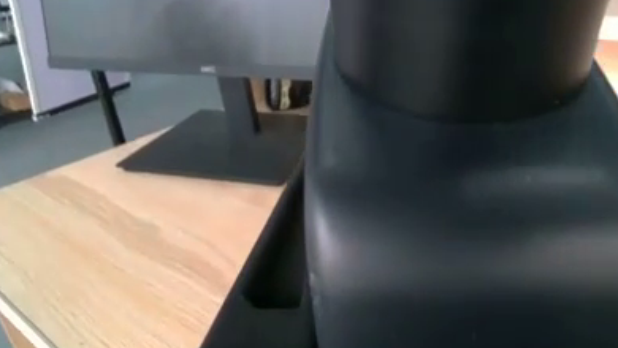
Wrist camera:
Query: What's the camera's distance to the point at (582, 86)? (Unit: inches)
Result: 2.3 in
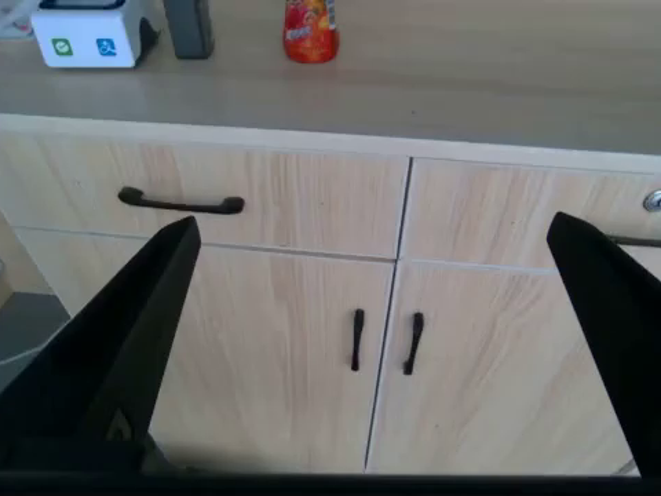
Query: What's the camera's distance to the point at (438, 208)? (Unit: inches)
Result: 17.2 in
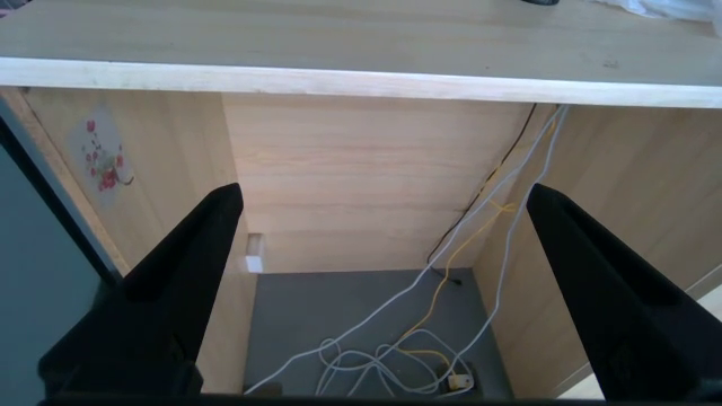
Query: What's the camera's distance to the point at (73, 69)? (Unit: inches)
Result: 8.6 in
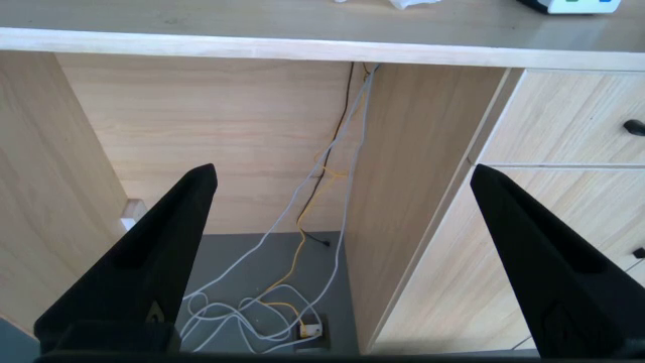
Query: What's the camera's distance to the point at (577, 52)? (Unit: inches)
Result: 11.9 in
